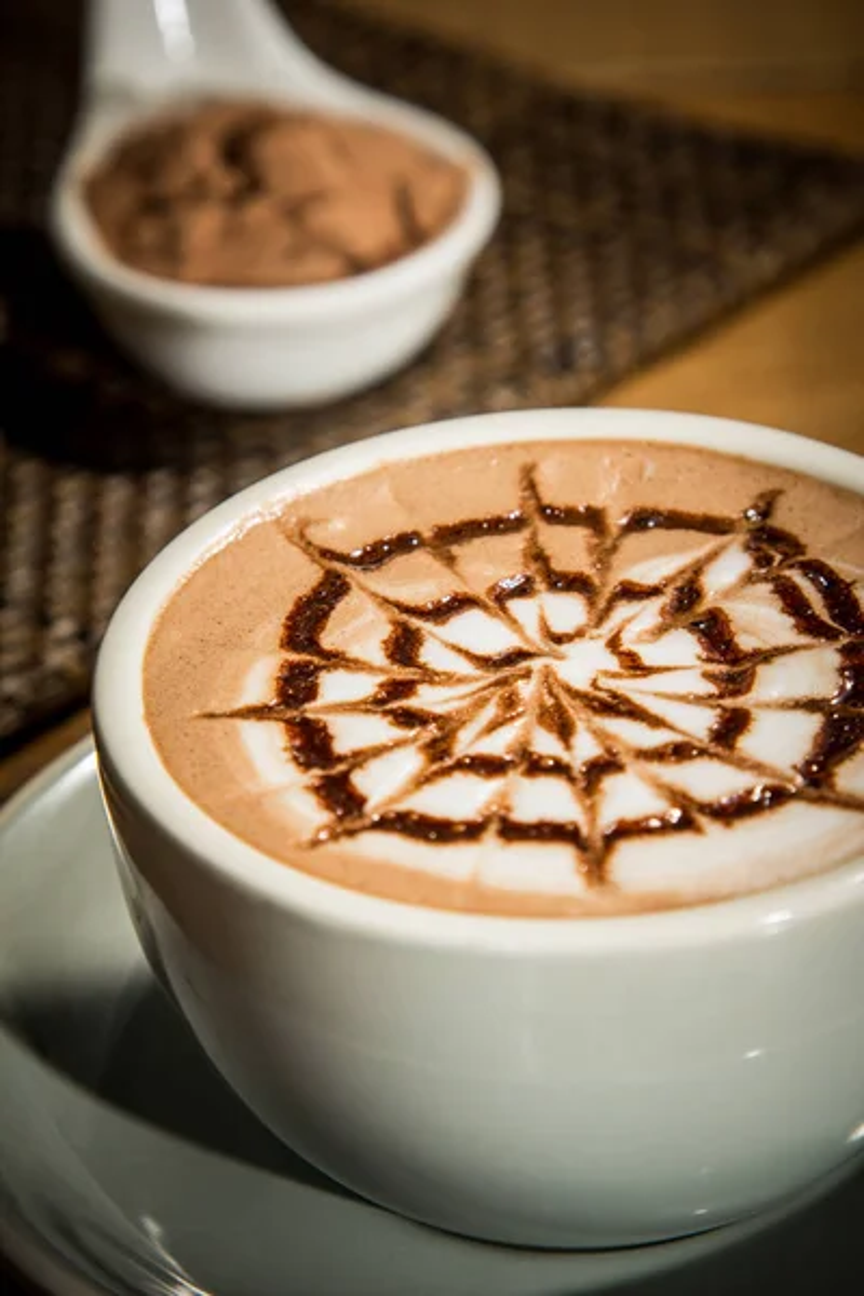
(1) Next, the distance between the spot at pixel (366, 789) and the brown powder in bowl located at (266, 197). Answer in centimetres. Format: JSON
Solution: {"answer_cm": 15.2}
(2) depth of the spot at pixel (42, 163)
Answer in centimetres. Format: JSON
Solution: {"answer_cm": 47.4}
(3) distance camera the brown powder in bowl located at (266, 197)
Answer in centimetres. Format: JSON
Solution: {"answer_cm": 39.6}
